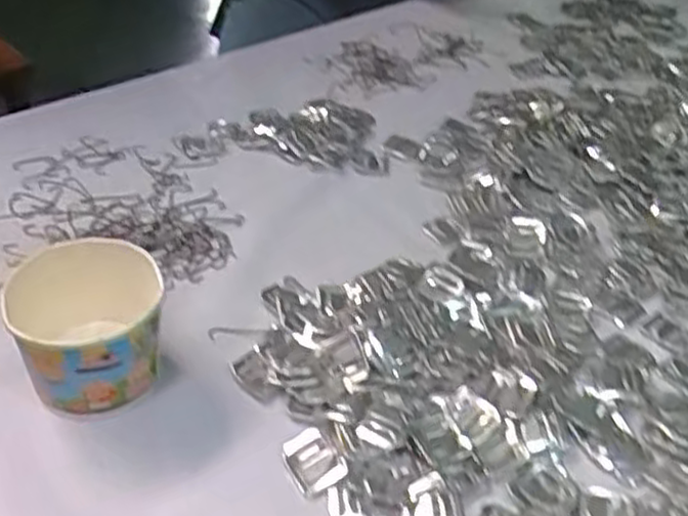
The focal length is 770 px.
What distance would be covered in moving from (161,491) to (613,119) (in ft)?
1.89

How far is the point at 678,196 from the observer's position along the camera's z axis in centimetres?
68.9

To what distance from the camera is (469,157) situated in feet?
2.39

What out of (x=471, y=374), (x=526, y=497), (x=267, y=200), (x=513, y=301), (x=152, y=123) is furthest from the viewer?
(x=152, y=123)

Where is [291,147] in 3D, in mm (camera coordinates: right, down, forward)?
(-50, -105, 735)

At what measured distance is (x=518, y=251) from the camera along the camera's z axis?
62.0cm

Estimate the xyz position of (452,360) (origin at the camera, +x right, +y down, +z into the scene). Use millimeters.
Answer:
(72, 69, 518)

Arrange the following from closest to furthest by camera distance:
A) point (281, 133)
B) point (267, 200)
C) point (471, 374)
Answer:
point (471, 374)
point (267, 200)
point (281, 133)

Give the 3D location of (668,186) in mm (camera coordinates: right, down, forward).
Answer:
(289, -64, 701)

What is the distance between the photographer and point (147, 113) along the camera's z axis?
2.788 feet

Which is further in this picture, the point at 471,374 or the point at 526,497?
the point at 471,374

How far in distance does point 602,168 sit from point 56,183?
1.614 ft

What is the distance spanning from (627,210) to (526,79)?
0.868 ft

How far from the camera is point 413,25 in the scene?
1.00m

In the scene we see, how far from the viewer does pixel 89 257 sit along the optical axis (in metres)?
0.47

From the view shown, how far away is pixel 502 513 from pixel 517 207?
0.31 meters

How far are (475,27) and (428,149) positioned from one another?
331mm

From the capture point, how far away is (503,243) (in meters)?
0.63

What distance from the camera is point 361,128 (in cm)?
76.9

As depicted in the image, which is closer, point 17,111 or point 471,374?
point 471,374

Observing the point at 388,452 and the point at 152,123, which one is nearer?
the point at 388,452

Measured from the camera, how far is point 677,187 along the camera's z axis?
69.9cm

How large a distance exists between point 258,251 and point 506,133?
11.75 inches
